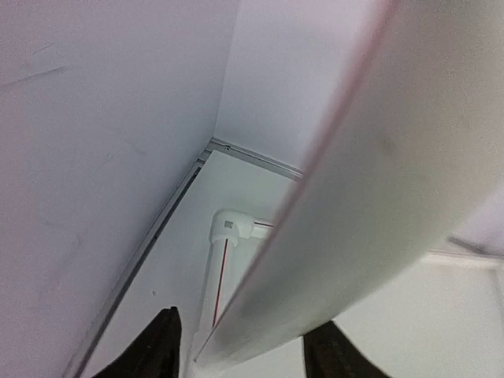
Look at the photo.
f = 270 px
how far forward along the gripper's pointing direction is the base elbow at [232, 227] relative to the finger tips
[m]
0.254m.

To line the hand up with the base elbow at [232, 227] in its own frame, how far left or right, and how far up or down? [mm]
Go 19mm left and 132mm down.

